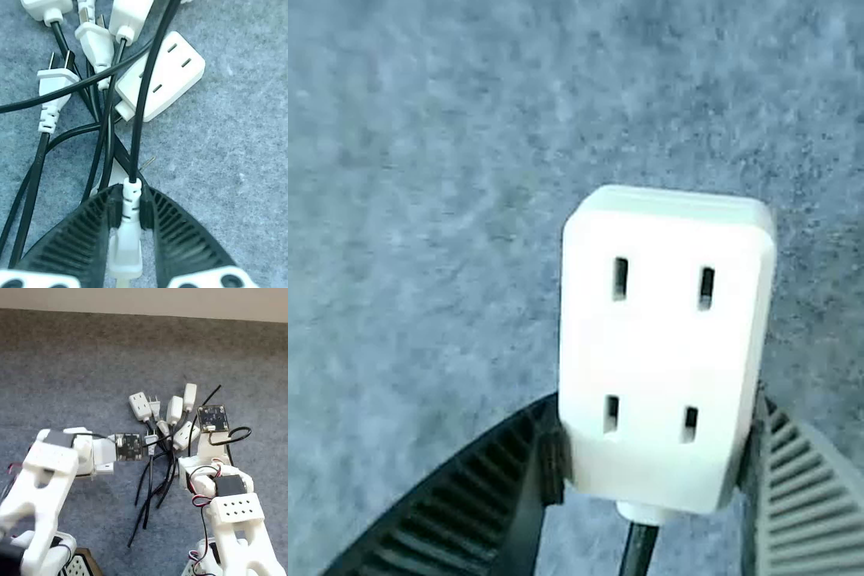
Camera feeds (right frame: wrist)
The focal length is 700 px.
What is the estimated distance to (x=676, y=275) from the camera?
0.342ft

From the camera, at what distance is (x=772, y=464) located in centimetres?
10.7

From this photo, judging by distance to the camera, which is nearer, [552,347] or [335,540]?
[552,347]

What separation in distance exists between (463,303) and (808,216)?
82mm

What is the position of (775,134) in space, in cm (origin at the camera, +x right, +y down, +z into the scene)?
(4.0, -3.0, 13.8)

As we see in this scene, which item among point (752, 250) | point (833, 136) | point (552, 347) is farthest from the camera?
point (552, 347)

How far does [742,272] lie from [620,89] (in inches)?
2.40

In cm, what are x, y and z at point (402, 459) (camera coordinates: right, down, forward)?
(-4.6, 4.6, 18.9)

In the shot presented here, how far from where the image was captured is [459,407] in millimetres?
179

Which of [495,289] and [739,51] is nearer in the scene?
[739,51]

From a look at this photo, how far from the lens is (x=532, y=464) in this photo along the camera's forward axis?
0.111 meters

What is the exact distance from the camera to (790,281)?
14.5 cm

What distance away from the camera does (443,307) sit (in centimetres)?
17.3

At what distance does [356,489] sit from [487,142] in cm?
10.5

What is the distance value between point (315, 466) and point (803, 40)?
0.165 metres

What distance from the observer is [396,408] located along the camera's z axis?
7.29 inches

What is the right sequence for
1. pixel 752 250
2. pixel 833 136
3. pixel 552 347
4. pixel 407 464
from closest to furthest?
pixel 752 250 < pixel 833 136 < pixel 552 347 < pixel 407 464

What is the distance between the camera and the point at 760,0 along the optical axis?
0.133 metres

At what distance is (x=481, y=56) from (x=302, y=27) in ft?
0.143

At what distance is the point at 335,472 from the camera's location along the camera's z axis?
0.647 feet

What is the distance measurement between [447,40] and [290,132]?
4.7 centimetres

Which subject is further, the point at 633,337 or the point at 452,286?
the point at 452,286

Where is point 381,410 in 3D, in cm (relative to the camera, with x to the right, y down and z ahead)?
(-5.1, 3.2, 18.7)
